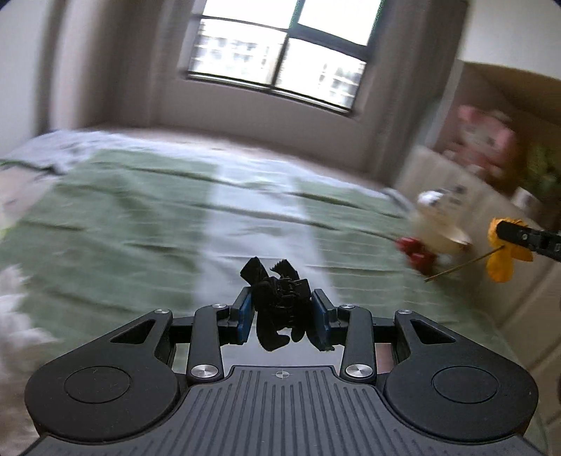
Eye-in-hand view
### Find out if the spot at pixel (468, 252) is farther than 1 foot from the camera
yes

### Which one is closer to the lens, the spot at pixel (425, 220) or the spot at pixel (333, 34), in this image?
The spot at pixel (425, 220).

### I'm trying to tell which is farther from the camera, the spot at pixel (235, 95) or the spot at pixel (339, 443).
The spot at pixel (235, 95) sits farther back.

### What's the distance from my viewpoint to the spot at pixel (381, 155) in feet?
Somewhere near 6.3 feet.

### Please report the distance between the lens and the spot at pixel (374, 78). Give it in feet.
I'd say 5.6 feet.

